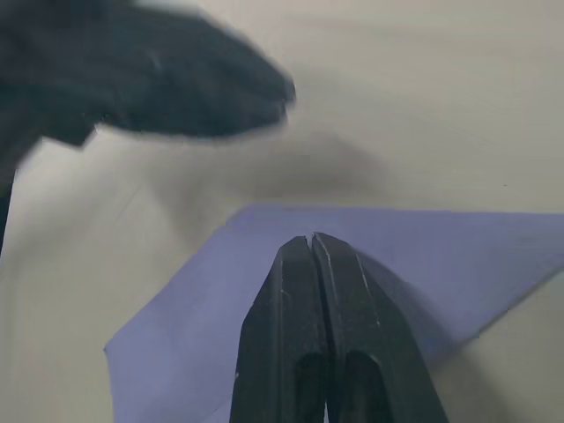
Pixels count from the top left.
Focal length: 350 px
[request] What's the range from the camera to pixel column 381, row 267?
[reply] 3.9 inches.
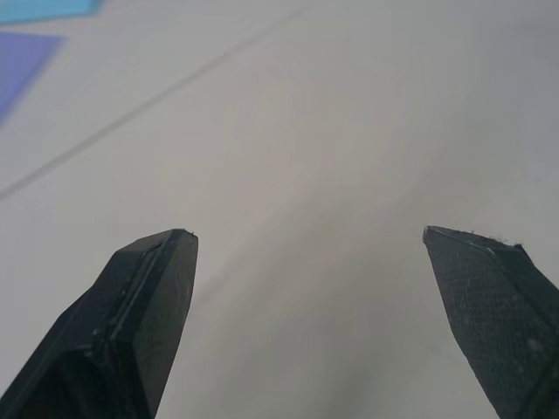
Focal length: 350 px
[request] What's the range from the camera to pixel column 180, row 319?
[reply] 3.3 inches.
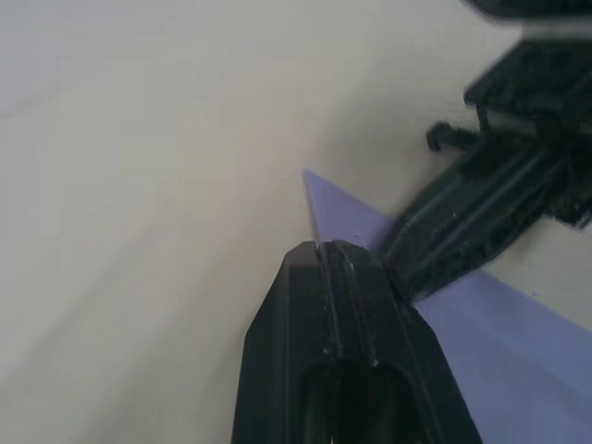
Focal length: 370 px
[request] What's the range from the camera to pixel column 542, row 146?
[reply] 4.9 inches.
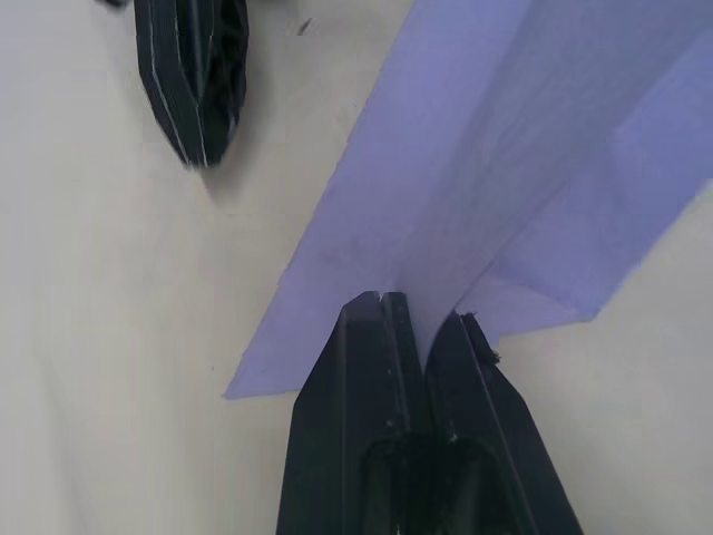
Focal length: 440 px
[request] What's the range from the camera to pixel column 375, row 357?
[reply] 2.6 inches.
